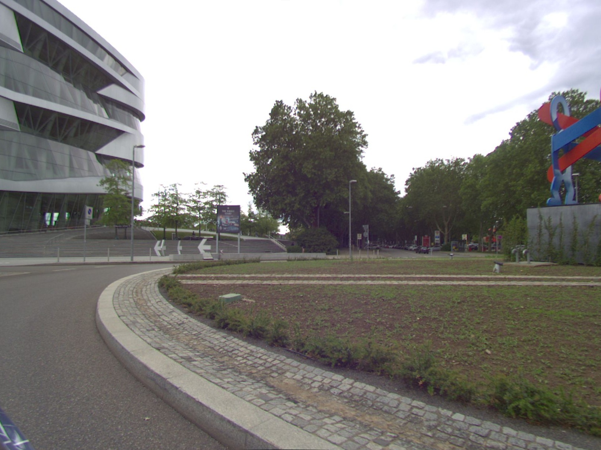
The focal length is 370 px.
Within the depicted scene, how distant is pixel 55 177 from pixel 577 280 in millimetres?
83326

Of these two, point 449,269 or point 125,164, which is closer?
point 449,269

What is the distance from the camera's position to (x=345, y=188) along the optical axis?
50.5 m

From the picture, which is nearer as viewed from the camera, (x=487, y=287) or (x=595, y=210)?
(x=487, y=287)

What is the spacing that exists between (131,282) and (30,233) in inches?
2766

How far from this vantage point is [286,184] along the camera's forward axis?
5079cm

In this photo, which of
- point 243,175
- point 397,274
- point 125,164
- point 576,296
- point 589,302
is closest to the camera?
point 589,302

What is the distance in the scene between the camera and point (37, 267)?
2083cm

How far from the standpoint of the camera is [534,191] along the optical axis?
159 feet

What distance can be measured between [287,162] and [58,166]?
51580 mm

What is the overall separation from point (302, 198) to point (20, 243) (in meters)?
37.6

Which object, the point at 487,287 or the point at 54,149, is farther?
the point at 54,149

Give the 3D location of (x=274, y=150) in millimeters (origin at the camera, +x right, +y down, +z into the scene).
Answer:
(-3630, -10122, 52010)

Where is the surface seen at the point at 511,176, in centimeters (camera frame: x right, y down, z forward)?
(3424, -770, 6230)

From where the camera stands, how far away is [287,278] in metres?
10.9

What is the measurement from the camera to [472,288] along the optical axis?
8.12 m

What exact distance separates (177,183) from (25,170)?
90.8ft

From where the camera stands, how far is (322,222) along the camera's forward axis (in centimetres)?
6216

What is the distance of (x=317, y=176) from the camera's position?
49.3m

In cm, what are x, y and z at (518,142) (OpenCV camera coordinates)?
(3095, -1138, 5428)

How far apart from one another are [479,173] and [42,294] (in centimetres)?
7884

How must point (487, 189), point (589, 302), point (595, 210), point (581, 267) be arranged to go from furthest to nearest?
point (487, 189) > point (595, 210) > point (581, 267) > point (589, 302)

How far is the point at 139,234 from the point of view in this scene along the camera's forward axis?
74.3 metres
